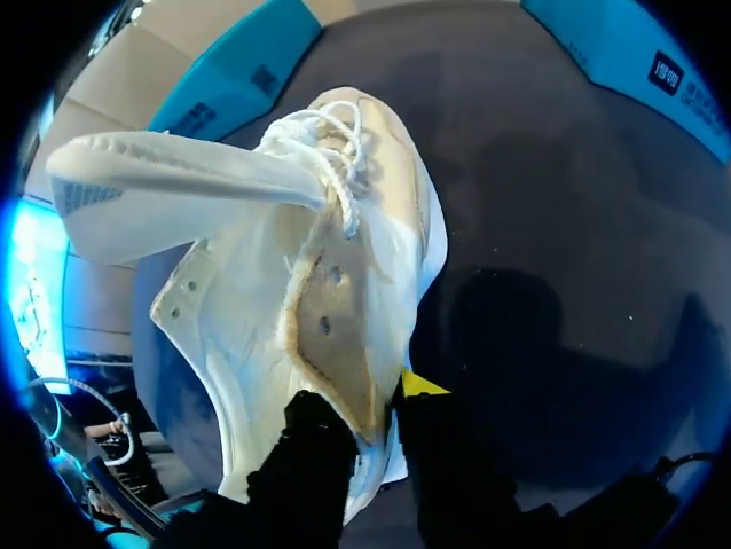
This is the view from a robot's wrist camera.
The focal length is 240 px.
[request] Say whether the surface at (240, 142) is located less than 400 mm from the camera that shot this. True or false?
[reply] true
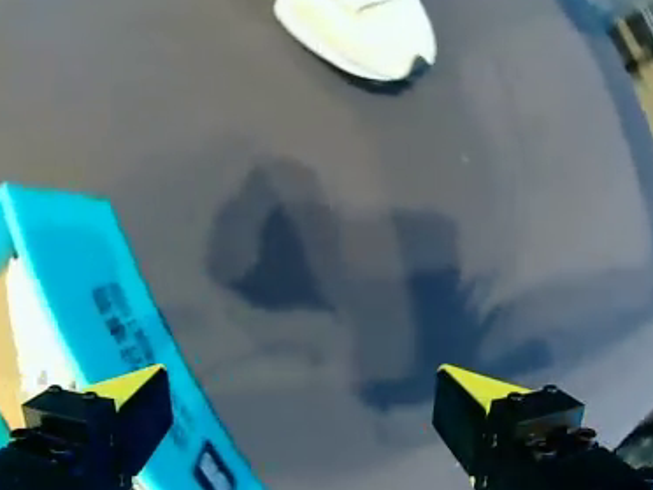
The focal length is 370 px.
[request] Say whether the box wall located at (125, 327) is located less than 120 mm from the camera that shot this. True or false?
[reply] false
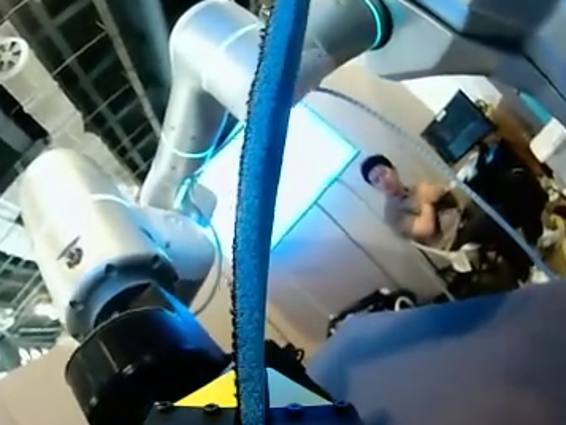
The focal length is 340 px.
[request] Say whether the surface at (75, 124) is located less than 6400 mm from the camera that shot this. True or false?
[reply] true
